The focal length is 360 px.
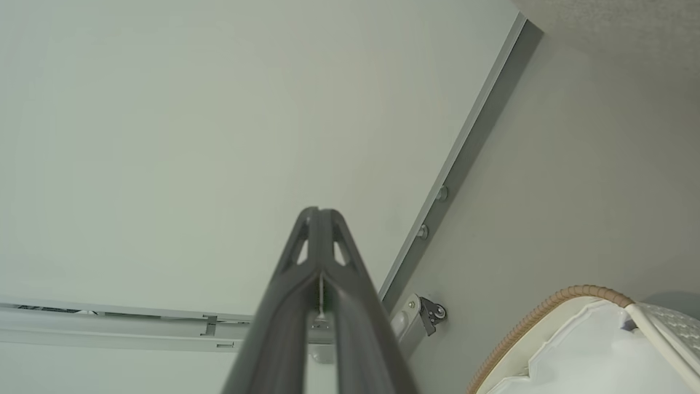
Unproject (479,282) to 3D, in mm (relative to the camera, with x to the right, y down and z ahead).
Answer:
(244, 163, 711)

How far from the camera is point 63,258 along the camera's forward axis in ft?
2.127

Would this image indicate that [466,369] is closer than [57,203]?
No

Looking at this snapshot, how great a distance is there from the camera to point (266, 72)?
561mm

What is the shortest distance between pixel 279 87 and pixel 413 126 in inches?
10.12

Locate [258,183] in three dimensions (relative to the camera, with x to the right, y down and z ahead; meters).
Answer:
(-0.175, -0.026, 0.670)

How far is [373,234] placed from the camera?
803mm

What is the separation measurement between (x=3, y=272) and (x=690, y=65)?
100.1cm

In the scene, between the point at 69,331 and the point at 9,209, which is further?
the point at 69,331

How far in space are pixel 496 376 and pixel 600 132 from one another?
36.3 centimetres

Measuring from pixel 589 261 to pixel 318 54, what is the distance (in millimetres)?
495

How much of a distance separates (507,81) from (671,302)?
0.443 metres

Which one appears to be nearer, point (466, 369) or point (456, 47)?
point (456, 47)

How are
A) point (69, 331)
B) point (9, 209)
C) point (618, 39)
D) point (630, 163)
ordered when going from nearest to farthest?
point (618, 39) < point (630, 163) < point (9, 209) < point (69, 331)

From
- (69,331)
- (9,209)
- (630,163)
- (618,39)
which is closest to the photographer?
(618,39)

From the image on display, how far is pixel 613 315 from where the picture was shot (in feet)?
1.238

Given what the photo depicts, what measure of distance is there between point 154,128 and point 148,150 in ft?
0.145

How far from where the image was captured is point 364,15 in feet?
1.799

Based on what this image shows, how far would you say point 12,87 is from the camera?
46.7 cm

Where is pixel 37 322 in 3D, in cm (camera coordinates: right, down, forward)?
(-62.1, 25.2, 63.5)

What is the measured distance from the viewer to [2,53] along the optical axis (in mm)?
441

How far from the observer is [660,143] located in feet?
1.508

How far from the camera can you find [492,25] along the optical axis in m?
0.599
